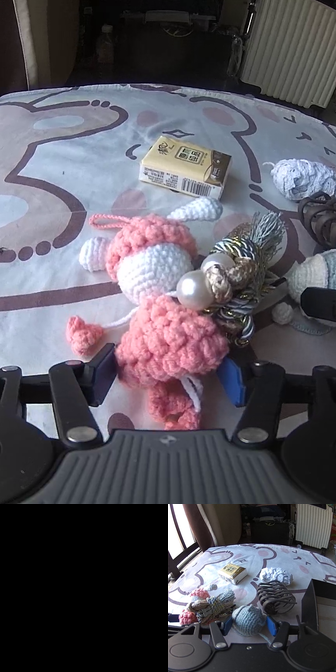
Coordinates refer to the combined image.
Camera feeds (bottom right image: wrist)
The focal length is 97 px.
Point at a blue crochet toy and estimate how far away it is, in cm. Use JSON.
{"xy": [248, 620], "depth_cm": 14.2}
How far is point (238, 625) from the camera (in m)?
0.15
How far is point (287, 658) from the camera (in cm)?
4.2
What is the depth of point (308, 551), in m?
0.34
